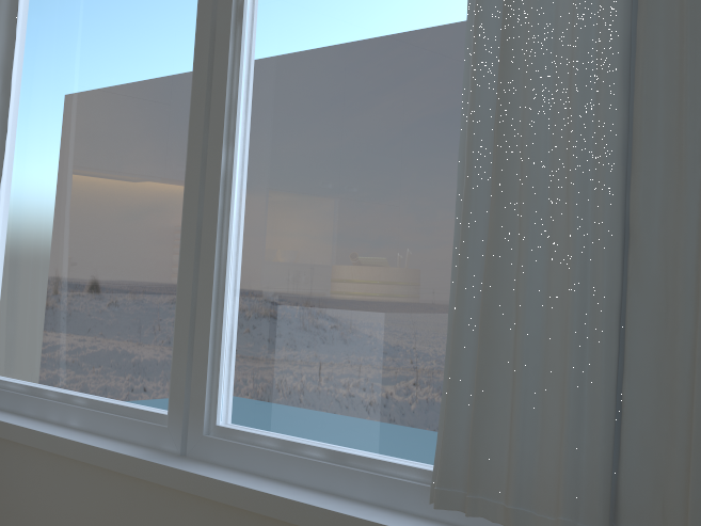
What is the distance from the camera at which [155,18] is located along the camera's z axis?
2847 millimetres

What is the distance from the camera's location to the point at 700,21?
4.94 ft

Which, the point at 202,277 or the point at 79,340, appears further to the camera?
the point at 79,340

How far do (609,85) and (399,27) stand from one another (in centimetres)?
73

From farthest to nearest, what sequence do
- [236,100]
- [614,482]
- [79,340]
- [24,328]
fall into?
[24,328], [79,340], [236,100], [614,482]

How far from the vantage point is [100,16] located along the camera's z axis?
10.0 feet

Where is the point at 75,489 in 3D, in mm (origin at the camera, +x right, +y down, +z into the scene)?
(-784, 639, 2803)

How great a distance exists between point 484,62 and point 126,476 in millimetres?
1538

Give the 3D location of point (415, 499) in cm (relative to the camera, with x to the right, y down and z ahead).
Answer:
(14, 49, 203)

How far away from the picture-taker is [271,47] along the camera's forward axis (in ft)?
8.11

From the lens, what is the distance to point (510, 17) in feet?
5.66

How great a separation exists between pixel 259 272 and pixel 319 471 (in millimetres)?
529

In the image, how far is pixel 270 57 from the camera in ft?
8.11

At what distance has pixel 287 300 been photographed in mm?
2378

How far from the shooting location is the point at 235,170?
2.53 metres

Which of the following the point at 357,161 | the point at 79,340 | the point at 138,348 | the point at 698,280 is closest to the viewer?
the point at 698,280

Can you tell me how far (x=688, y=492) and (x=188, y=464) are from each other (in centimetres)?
137

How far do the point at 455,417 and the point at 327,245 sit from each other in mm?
661

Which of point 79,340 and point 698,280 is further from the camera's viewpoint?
point 79,340

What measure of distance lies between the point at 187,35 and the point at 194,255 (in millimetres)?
661

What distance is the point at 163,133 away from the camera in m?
2.78

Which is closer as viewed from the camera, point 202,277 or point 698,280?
point 698,280

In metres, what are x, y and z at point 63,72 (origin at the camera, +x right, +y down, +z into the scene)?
(-0.98, -0.65, 3.20)
